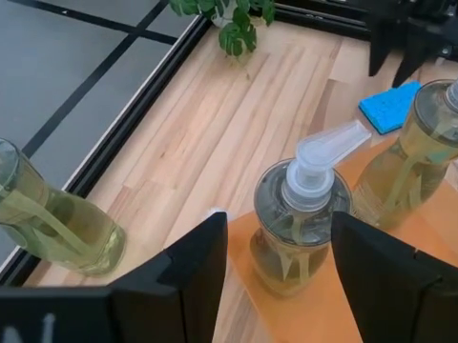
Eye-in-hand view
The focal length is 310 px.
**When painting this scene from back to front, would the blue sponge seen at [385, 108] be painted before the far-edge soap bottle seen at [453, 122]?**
Yes

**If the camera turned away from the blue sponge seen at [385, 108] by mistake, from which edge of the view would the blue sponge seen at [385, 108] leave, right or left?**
Right

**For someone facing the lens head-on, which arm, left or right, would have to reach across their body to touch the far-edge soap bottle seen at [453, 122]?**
Right

